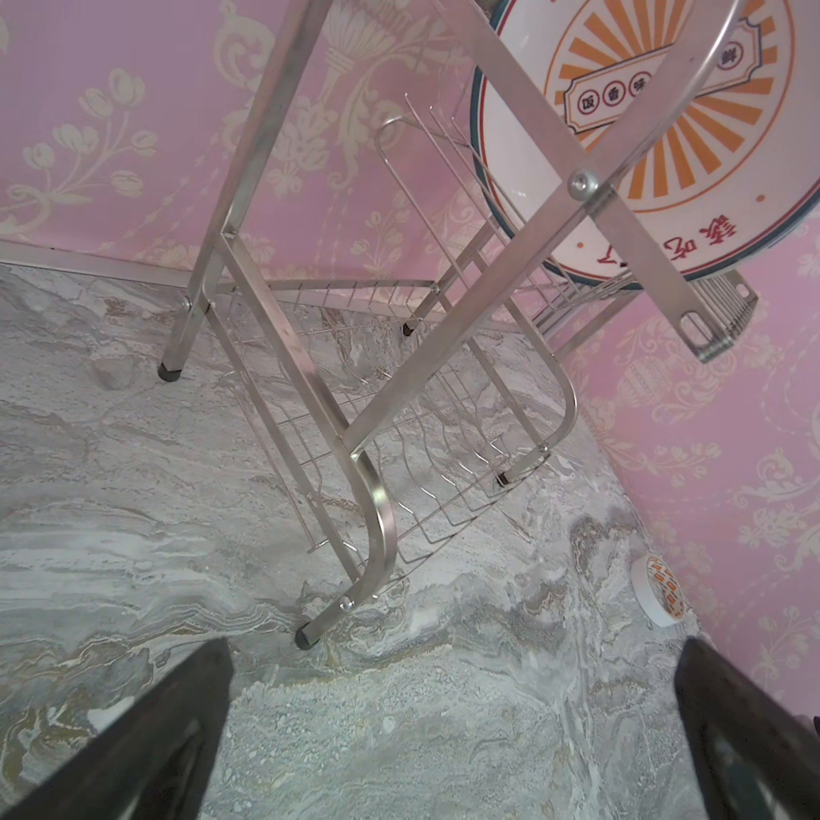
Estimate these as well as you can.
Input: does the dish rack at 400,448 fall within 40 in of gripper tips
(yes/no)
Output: Yes.
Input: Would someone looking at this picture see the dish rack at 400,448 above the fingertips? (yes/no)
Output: Yes.
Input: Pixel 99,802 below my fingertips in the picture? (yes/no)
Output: Yes.
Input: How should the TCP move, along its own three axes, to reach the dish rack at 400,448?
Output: 2.1 in left; 7.2 in down; 14.7 in forward.
